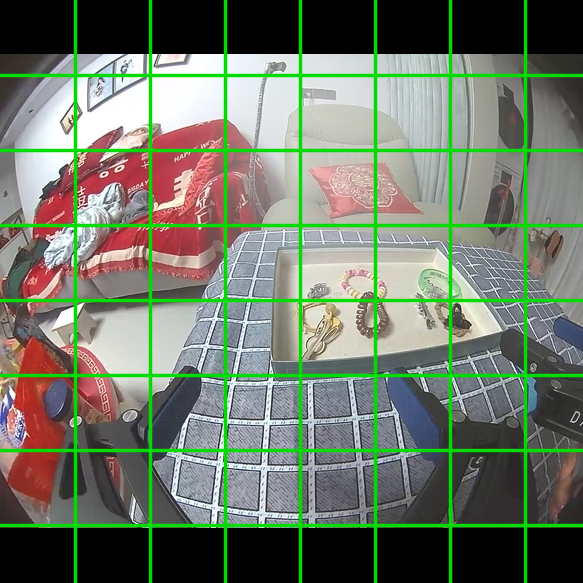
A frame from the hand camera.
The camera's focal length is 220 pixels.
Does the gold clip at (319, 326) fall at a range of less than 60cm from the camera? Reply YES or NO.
YES
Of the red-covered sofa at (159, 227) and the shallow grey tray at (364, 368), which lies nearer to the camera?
the shallow grey tray
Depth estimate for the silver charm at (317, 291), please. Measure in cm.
29.7cm
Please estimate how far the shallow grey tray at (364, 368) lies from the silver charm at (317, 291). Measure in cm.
12.9cm
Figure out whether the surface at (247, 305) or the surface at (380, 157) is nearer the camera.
the surface at (247, 305)
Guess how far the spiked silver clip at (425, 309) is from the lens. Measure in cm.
26.0cm
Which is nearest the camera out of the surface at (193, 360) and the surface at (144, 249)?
the surface at (193, 360)
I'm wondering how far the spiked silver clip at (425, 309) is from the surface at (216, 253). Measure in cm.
80.1cm
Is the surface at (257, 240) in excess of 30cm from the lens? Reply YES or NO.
YES
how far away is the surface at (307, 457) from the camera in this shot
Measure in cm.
15.3cm
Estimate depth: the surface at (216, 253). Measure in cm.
85.9cm
